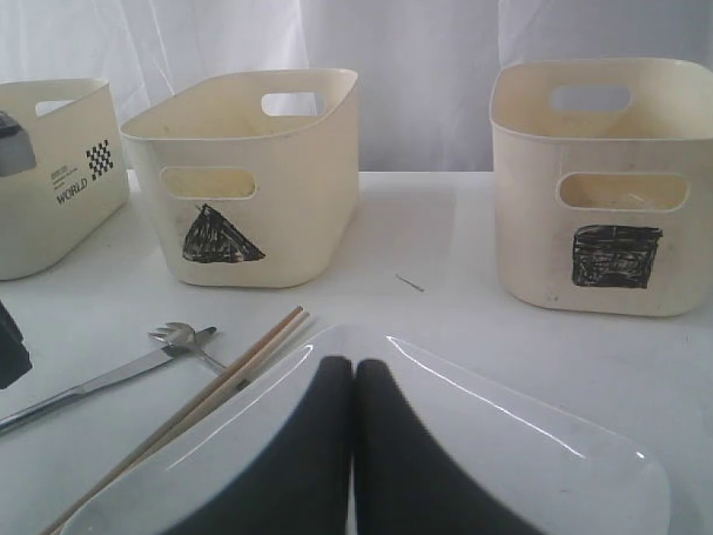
- Say the depth of point (x=405, y=100).
- Estimated at 28.6 in.
- How far back is point (x=173, y=363) relative to point (x=321, y=352), as seen by the camera?
- Estimated 2.5 in.
- Find the distance between point (x=562, y=373) and the camera.
- 16.0 in from the camera.
- How far does point (x=531, y=457) sit from point (x=405, y=100)?
- Close to 19.9 in.
- Is point (x=410, y=495) at less than 1 in from the camera? Reply YES or NO.
- NO
- Point (x=321, y=352) and point (x=127, y=93): distance?
- Estimated: 23.5 in.
- Would point (x=127, y=93) be more than 70 in from the camera in this shot? Reply YES or NO.
- NO
